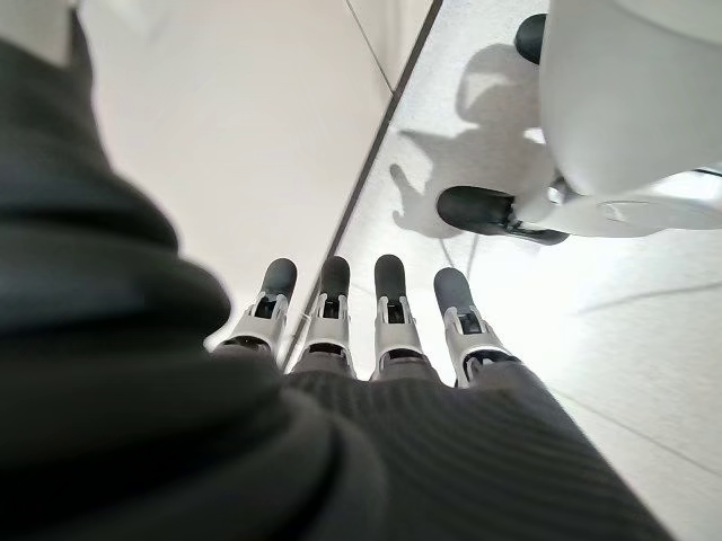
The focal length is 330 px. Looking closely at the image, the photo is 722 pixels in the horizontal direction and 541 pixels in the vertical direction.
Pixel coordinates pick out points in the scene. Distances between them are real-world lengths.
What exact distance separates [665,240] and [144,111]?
0.58 m

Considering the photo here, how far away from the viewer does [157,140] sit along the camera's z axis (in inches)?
8.18

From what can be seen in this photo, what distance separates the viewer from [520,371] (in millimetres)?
82

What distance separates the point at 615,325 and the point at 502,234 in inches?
7.35

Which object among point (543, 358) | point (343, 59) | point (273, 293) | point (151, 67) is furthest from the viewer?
point (543, 358)

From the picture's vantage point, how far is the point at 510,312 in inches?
19.01

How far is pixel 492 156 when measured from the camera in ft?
1.58

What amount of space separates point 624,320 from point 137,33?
1.925 feet

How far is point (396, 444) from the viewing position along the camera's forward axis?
2.24 inches

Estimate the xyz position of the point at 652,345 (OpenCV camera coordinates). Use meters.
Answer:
(0.415, 0.094, 0.430)

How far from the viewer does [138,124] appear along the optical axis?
19.4 cm

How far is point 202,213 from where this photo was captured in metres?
0.26

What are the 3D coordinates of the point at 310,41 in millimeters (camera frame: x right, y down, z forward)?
(-19, -200, 287)

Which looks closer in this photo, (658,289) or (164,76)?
(164,76)

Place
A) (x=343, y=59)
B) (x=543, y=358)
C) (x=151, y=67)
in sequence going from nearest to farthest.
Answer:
(x=151, y=67), (x=343, y=59), (x=543, y=358)

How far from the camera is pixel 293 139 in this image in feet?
1.06

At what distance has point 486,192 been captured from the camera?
47.0 centimetres

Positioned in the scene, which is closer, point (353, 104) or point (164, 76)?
point (164, 76)

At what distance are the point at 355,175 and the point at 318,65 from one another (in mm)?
184

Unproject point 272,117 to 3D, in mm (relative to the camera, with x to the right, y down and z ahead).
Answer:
(-52, -133, 286)

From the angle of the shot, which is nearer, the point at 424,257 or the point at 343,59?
the point at 343,59

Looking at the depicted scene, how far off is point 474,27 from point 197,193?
47.8 cm

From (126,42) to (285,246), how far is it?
0.797ft
